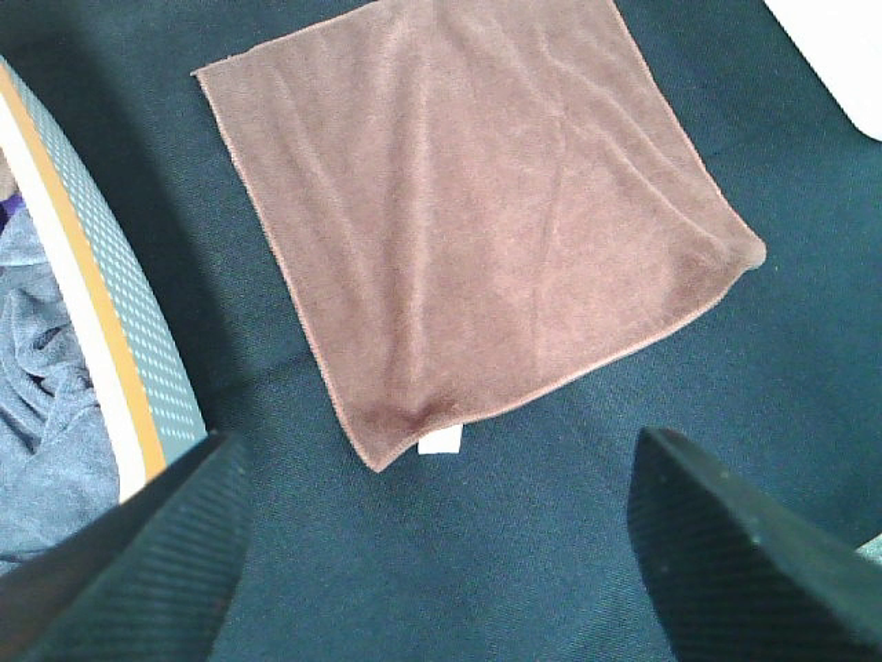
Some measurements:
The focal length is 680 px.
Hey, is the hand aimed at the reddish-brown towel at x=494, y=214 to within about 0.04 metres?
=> no
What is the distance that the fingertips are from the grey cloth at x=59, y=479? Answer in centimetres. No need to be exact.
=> 32 centimetres.
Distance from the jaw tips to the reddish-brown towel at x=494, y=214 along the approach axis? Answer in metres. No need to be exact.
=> Around 0.40 metres forward.
